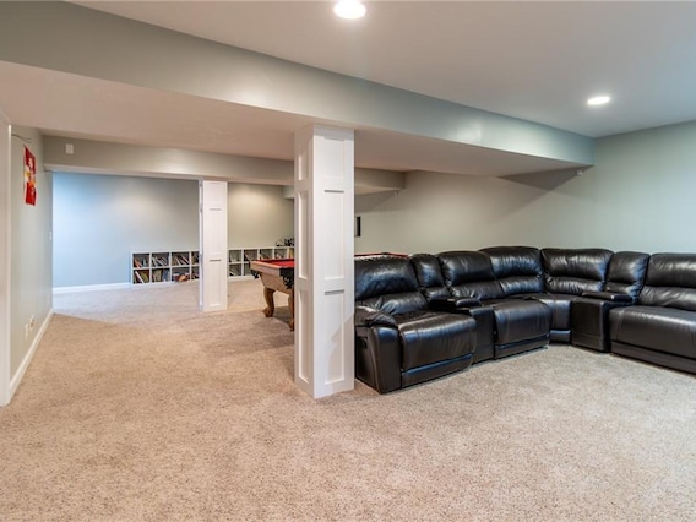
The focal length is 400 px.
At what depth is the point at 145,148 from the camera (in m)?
5.50

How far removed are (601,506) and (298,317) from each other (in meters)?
2.29

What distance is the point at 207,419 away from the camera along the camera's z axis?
2800 mm

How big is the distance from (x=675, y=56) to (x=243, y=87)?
2922mm

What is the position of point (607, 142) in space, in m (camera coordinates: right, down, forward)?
(3.34, -1.53, 5.06)

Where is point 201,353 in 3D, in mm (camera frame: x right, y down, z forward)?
(-1544, 978, 4307)

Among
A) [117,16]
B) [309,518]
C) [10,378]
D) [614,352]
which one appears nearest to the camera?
[309,518]

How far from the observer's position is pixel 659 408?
9.30 feet

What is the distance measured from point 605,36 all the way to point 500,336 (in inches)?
103

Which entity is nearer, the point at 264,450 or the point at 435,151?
the point at 264,450

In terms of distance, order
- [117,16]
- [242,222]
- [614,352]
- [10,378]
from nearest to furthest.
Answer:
[117,16], [10,378], [614,352], [242,222]

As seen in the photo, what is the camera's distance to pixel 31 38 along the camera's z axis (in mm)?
2010

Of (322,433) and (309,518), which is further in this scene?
(322,433)

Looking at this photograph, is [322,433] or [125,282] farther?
[125,282]

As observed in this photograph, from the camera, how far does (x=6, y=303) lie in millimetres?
3075

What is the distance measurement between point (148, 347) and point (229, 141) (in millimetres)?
2452

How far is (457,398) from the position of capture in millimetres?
3080

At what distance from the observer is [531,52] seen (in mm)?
2613

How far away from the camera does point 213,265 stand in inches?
261

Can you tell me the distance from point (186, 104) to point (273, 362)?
8.06 feet

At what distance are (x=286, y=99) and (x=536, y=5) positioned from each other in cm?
158

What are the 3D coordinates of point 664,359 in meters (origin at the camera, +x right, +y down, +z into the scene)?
(2.94, 0.91, 3.62)

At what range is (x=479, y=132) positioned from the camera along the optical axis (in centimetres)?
390
